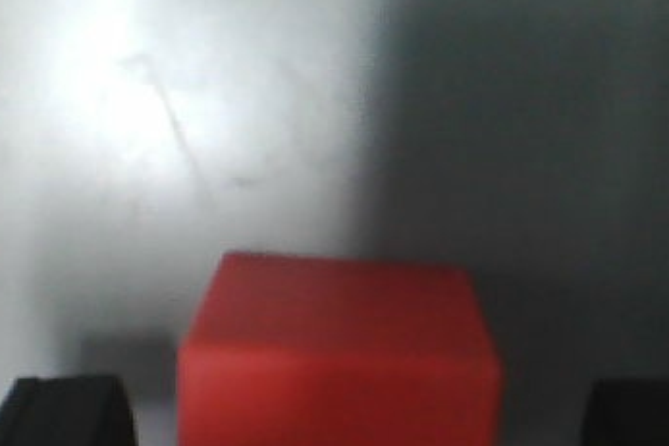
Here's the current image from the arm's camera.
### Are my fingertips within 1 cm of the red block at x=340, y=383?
No.

